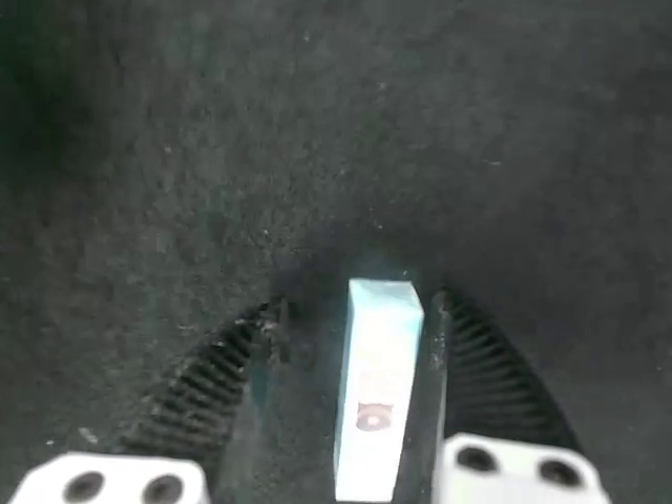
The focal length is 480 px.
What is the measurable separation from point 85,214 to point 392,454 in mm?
98

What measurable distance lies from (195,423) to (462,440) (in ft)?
0.157

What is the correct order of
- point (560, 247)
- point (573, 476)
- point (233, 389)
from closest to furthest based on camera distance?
point (573, 476) < point (233, 389) < point (560, 247)

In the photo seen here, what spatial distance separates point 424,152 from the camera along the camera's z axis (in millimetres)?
112

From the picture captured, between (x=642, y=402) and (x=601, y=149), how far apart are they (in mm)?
78

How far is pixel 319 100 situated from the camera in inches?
4.22

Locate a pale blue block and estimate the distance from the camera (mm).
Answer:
[379,368], 114 mm

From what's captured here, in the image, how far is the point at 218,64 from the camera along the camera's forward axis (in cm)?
10.4

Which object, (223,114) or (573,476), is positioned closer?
(573,476)

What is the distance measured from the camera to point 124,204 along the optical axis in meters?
0.116

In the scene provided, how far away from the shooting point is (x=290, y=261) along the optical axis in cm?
12.2

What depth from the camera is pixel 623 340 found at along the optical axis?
131mm

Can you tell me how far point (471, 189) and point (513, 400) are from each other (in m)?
0.049

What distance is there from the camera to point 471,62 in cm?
10.5

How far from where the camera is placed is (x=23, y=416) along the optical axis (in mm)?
142

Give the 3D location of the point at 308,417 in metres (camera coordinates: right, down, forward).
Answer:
(-0.007, 0.051, 0.141)

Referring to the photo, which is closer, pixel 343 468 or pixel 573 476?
pixel 573 476

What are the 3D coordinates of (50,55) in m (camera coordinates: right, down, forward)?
(-0.061, -0.041, 0.104)
